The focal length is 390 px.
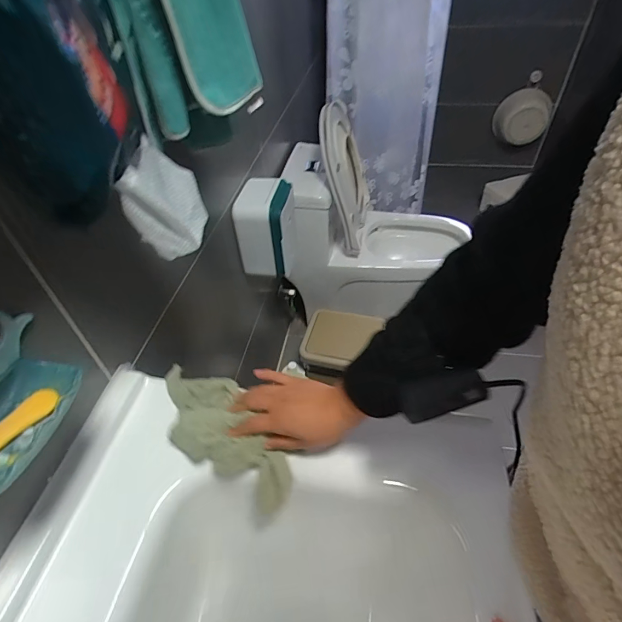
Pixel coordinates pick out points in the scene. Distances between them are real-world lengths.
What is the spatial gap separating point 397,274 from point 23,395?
4.007ft

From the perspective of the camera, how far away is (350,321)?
48.26 inches

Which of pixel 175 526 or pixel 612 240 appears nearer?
pixel 612 240

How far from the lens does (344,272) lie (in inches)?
55.25

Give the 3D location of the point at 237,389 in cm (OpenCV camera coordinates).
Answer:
(-9.8, 10.5, 51.8)

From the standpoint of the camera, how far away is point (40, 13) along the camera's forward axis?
0.23 metres

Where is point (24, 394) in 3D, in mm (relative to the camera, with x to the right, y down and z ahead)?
(-263, 77, 355)

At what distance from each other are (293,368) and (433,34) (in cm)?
129.2

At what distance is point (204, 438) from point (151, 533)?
11.3 cm

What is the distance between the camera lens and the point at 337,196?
137.9cm

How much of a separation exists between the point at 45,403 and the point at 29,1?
299 millimetres

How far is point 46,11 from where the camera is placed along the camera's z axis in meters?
0.23

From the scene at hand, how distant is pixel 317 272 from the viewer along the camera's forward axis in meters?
1.39

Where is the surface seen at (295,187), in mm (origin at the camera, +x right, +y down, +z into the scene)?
(-49, -402, 1256)

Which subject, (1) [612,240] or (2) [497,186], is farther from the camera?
(2) [497,186]

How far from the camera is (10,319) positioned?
356 mm

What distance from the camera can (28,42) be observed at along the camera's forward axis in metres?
0.23

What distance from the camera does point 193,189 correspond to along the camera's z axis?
44.5cm

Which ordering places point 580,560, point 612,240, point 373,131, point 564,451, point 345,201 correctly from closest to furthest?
point 612,240 → point 564,451 → point 580,560 → point 345,201 → point 373,131

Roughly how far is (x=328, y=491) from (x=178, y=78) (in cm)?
50.4

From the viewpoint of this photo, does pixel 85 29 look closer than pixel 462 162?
Yes

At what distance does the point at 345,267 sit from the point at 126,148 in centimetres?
107.7

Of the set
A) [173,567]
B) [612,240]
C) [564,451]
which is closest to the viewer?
[612,240]
